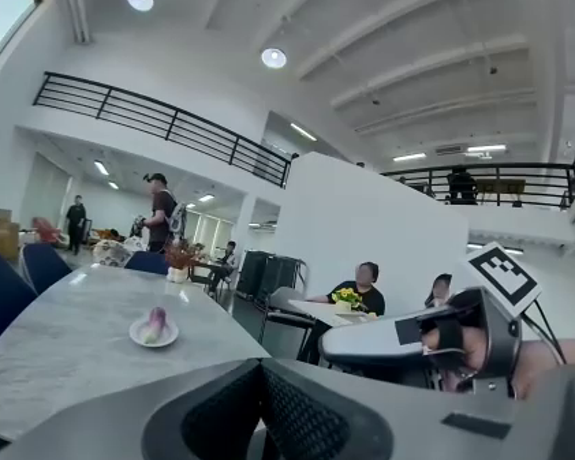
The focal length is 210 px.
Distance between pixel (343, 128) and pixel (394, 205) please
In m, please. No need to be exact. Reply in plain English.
The real-world distance between pixel (343, 128) and pixel (394, 205) is approximately 5.1 meters.
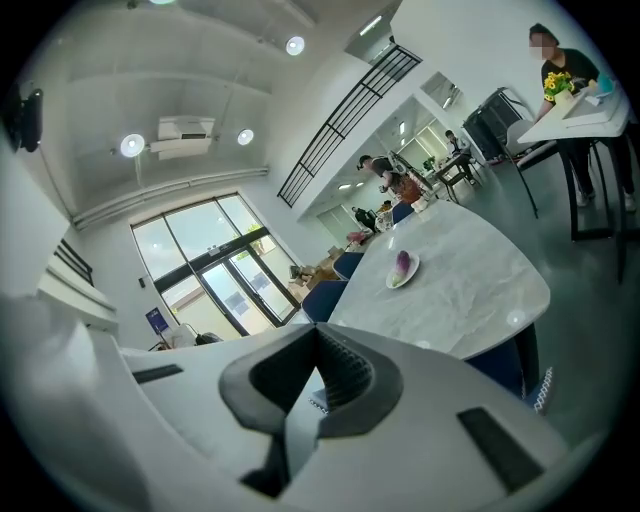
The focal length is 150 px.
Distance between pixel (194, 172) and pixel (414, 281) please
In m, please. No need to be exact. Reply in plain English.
The real-world distance between pixel (194, 172) and pixel (414, 281) is approximately 5.6 meters.
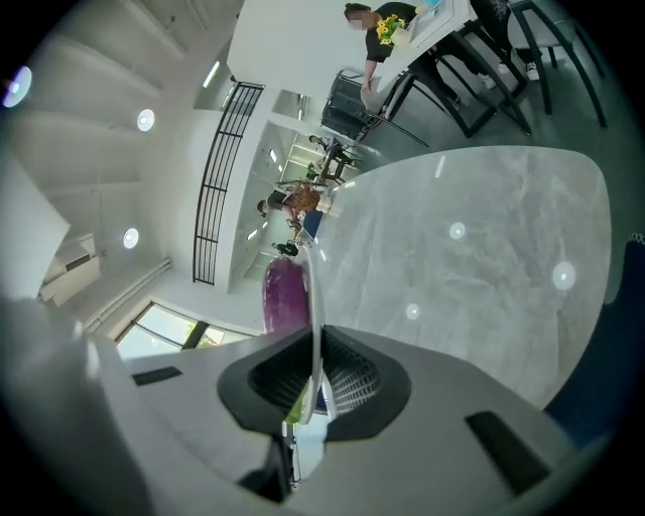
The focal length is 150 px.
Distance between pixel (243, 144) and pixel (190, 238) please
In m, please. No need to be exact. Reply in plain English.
The real-world distance between pixel (243, 144) and pixel (190, 238) is approximately 3.2 meters.
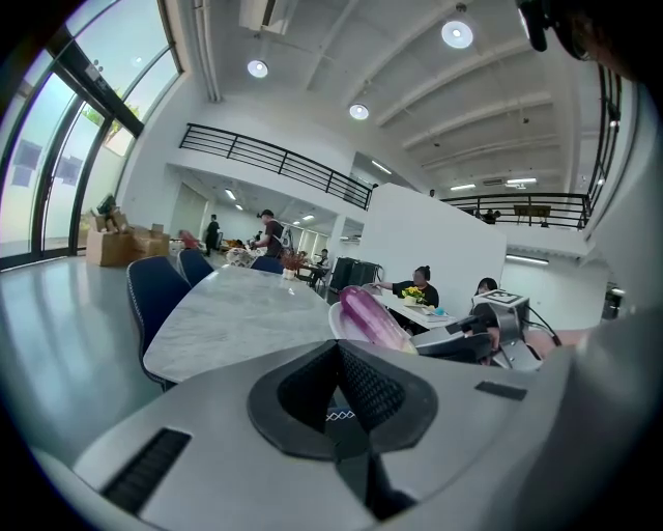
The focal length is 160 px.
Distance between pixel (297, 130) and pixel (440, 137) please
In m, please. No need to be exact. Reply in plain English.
The real-world distance between pixel (297, 130) and pixel (440, 137) is approximately 5.1 meters.
